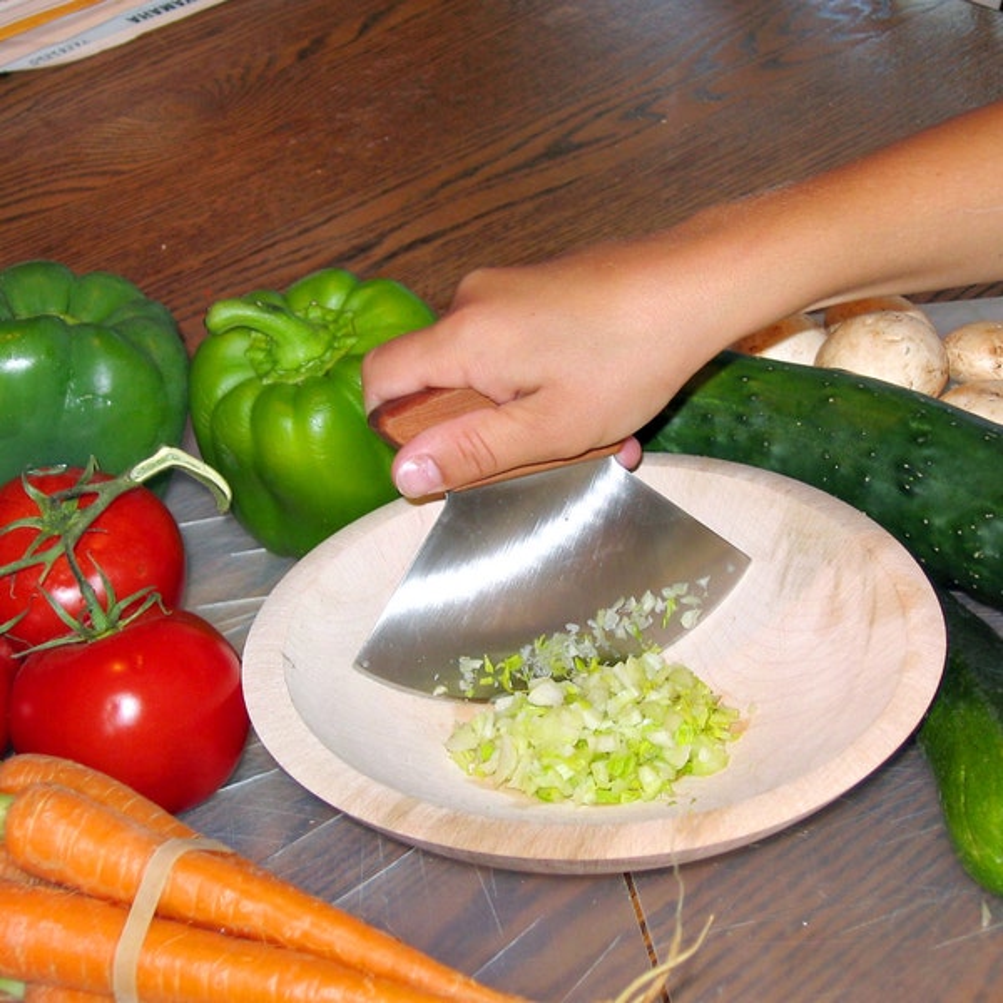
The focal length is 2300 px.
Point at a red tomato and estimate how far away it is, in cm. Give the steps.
Position in the image: (139, 706)
Edges: (10, 694), (246, 717)
Apparent span = sqrt((246 - 10)^2 + (717 - 694)^2) = 237 px
Physical span: about 7.3 cm
Depth = focal length * physical span / apparent span = 2300 * 7.3 / 237 = 70.8 cm
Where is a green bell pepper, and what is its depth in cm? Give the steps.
Position in the image: (298, 405)
Edges: (274, 552), (318, 271)
Apparent span = sqrt((318 - 274)^2 + (552 - 271)^2) = 284 px
Physical span: about 10.1 cm
Depth = focal length * physical span / apparent span = 2300 * 10.1 / 284 = 81.8 cm
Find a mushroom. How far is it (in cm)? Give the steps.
Position in the image: (888, 350)
Edges: (826, 338), (946, 361)
Apparent span = sqrt((946 - 826)^2 + (361 - 338)^2) = 122 px
Physical span: about 4.4 cm
Depth = focal length * physical span / apparent span = 2300 * 4.4 / 122 = 83.0 cm
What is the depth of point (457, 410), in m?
0.72
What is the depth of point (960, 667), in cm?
71.0
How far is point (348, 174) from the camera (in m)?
1.08
